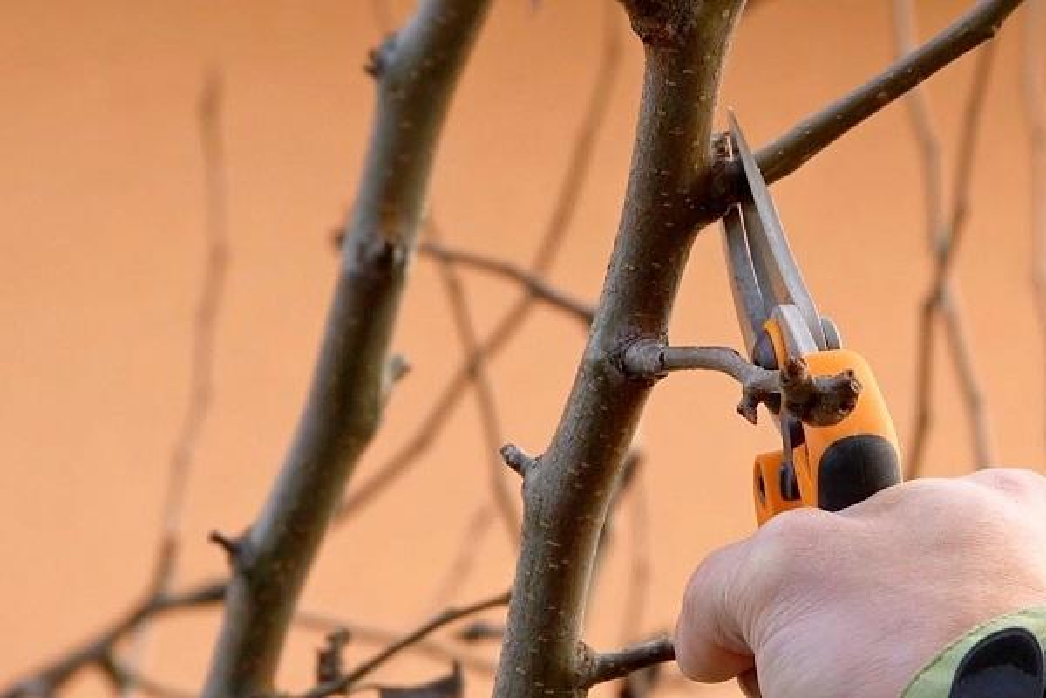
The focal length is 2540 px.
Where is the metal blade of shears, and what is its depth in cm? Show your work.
Position in the image: (771, 243)
Edges: (727, 114), (820, 348)
Apparent size = √((820 − 727)² + (348 − 114)²) = 252 px
True size ≈ 6.7 cm
Distance from the camera = focal length × true size / apparent size = 2540 × 6.7 / 252 = 67.5 cm
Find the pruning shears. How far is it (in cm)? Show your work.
Position in the image: (808, 339)
Edges: (731, 112), (842, 506)
Apparent size = √((842 − 731)² + (506 − 112)²) = 409 px
True size ≈ 10.7 cm
Distance from the camera = focal length × true size / apparent size = 2540 × 10.7 / 409 = 66.4 cm
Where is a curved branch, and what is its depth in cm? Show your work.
Position in the image: (755, 381)
Edges: (626, 351), (856, 403)
Apparent size = √((856 − 626)² + (403 − 351)²) = 236 px
True size ≈ 5.5 cm
Distance from the camera = focal length × true size / apparent size = 2540 × 5.5 / 236 = 59.2 cm
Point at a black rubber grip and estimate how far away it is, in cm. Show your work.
Position in the image: (856, 470)
Edges: (818, 494), (893, 447)
Apparent size = √((893 − 818)² + (494 − 447)²) = 89 px
True size ≈ 2.3 cm
Distance from the camera = focal length × true size / apparent size = 2540 × 2.3 / 89 = 65.6 cm
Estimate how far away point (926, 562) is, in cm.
62.3
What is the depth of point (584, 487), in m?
0.68
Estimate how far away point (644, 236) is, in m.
0.65
